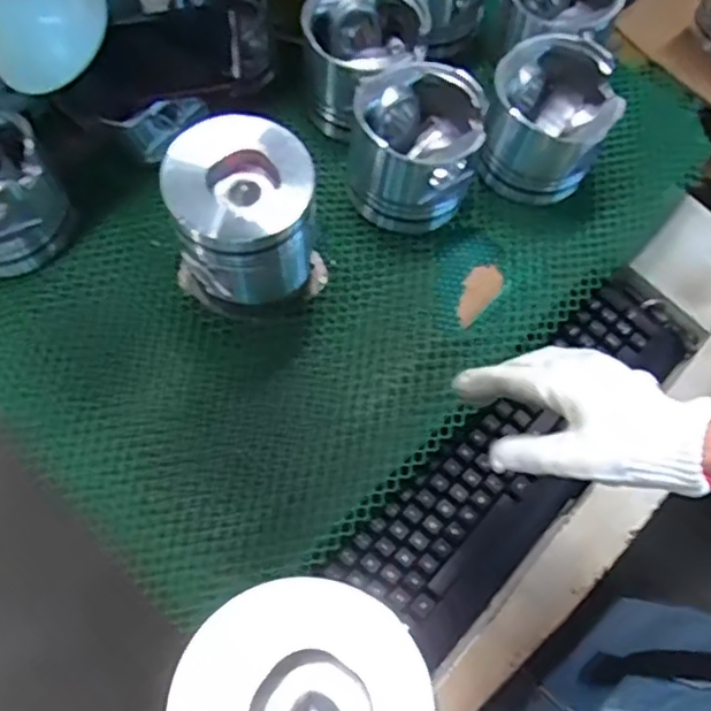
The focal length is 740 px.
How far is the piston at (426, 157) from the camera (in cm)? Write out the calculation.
Edge pixels: (417, 62), (417, 234)
Physical size ≈ 15.1 cm
Size in pixels = 234 - 62 = 172 px
Distance from the camera = focal length * physical size / size in pixels = 740 * 15.1 / 172 = 65.0 cm
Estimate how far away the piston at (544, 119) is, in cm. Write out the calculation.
Edge pixels: (551, 33), (551, 204)
Physical size ≈ 15.3 cm
Size in pixels = 204 - 33 = 171 px
Distance from the camera = focal length * physical size / size in pixels = 740 * 15.3 / 171 = 66.2 cm
